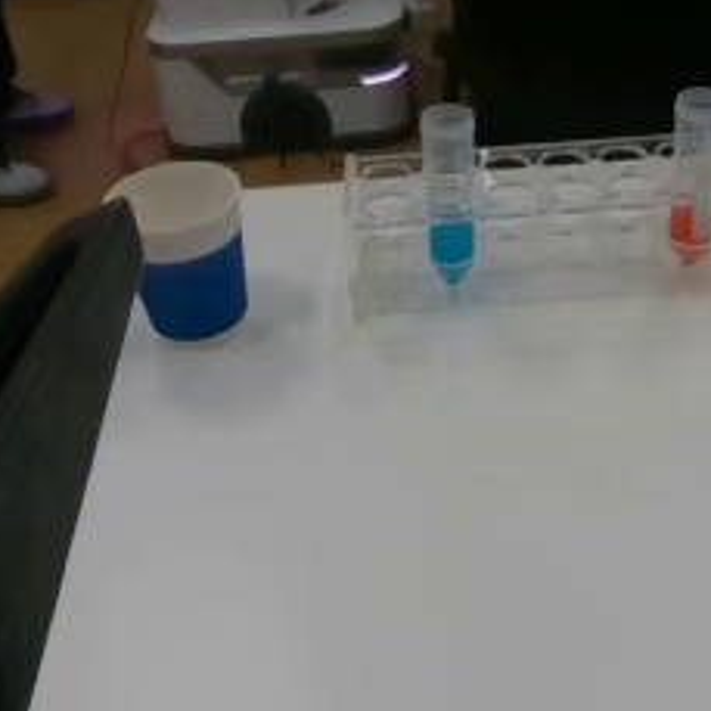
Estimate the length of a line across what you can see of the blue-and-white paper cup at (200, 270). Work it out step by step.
True size ≈ 10.1 cm
Edges: (164, 166), (222, 330)
Size in pixels = √((222 - 164)² + (330 - 166)²) = 174 px
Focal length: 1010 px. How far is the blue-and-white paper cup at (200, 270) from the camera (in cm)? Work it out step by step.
Distance = focal length × true size / size in pixels = 1010 × 10.1 / 174 = 58.6 cm
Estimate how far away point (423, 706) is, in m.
0.403
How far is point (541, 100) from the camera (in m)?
1.301
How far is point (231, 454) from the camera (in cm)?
52.3
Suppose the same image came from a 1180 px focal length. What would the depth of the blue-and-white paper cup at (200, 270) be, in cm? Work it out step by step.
Distance = focal length × true size / size in pixels = 1180 × 10.1 / 174 = 68.5 cm
